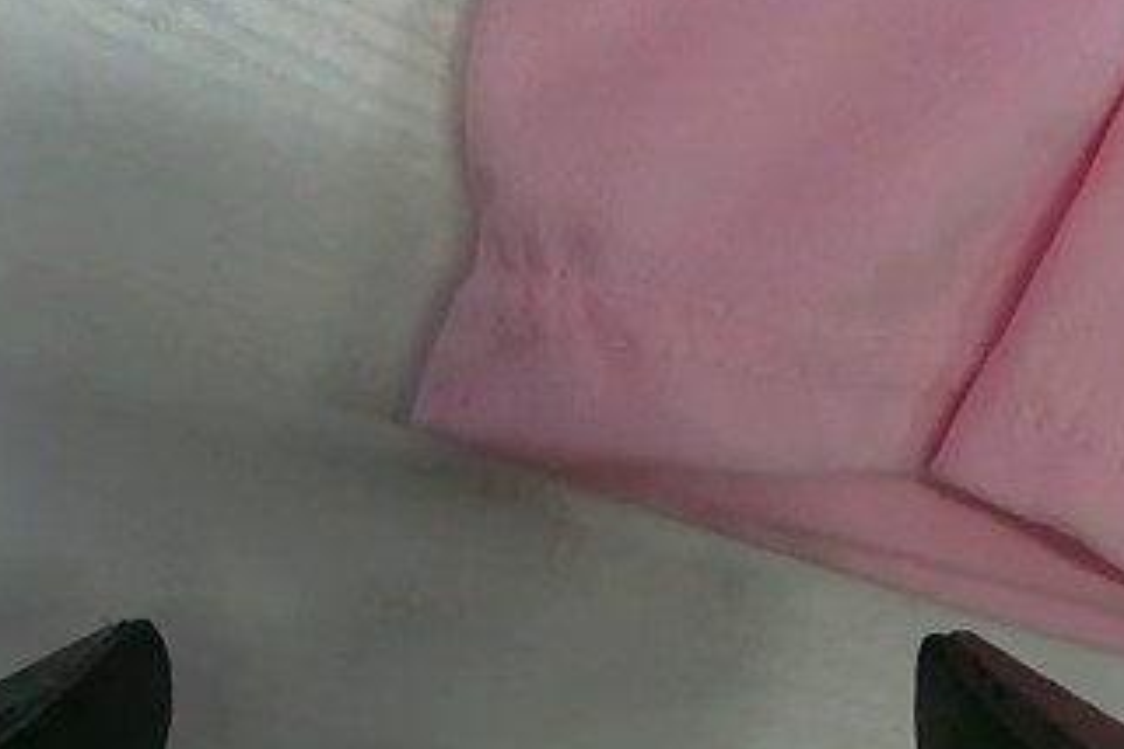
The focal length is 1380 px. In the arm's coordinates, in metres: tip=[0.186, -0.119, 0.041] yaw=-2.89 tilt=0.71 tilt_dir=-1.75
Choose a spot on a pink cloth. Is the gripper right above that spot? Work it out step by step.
Pink cloth: at (1094, 110)
Where the gripper would land: (483, 580)
Offset right in the image: about 0.083 m
Offset up in the image: about 0.058 m
Image right, in the arm's axes = (cos(yaw), sin(yaw)) = (cos(-2.89), sin(-2.89)) = (-0.969, -0.249)
Image up, in the arm's axes = (-sin(yaw), cos(yaw)) = (0.249, -0.969)
Move = offset right * image right + offset up * image up = 0.083 * (-0.969, -0.249) + 0.058 * (0.249, -0.969) = (-0.066, -0.077) m
Goal = tip + move = (0.186, -0.119) + (-0.066, -0.077) = (0.120, -0.196) m
Distance to move = sqrt((-0.066)^2 + (-0.077)^2) = 0.101 m
Lined up (within 0.02 m)? 0.101 >= 0.02, so no
